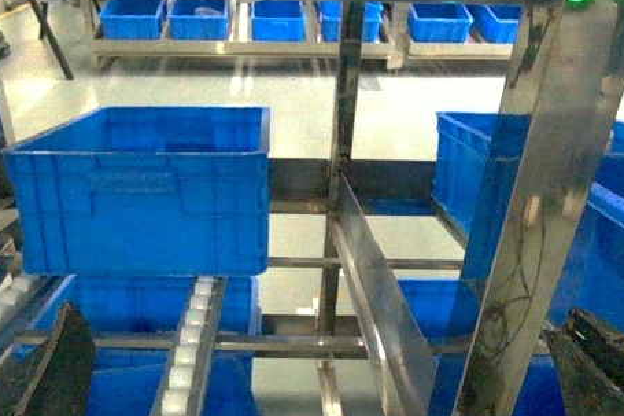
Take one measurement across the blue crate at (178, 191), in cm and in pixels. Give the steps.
Physical size ≈ 30.7 cm
Edge pixels: (15, 191), (268, 191)
Size in the image = 268 − 15 = 253 px
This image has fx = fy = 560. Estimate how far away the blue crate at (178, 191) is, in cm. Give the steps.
Depth = focal length × physical size ÷ size in the image = 560 × 30.7 ÷ 253 = 68.0 cm
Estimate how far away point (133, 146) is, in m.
1.071
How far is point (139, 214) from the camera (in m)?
0.677
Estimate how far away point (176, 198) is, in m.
0.669
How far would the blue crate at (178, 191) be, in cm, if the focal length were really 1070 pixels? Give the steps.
Depth = focal length × physical size ÷ size in the image = 1070 × 30.7 ÷ 253 = 129.8 cm
